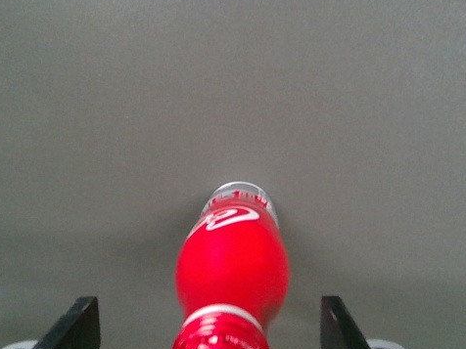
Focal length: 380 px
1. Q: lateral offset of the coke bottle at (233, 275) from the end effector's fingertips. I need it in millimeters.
right: 11 mm
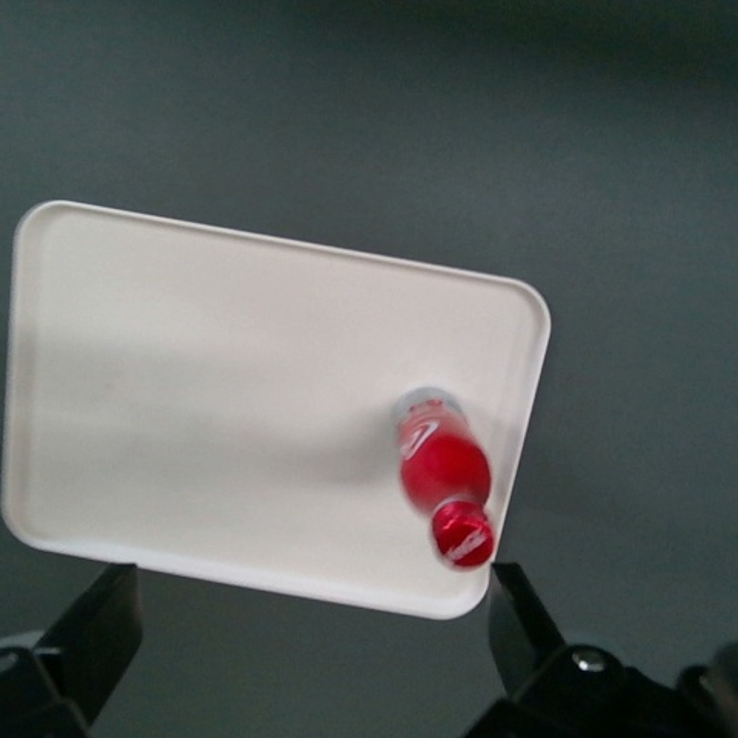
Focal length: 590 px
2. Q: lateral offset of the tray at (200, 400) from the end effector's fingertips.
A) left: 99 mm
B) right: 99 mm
A)
